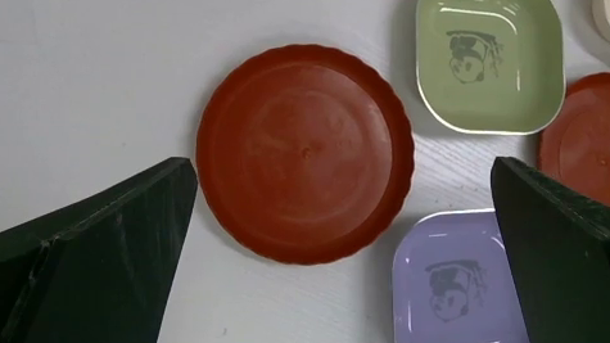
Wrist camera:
my fingertips and the red plate at pixel (307, 144): how far apart? Answer: ~263 millimetres
The lavender plate at pixel (461, 337): how far in front of the fingers, along the direction the hand points? Answer: ~37 millimetres
How far is the fingertip position from the light green plate at pixel (489, 31)? Answer: ~358 millimetres
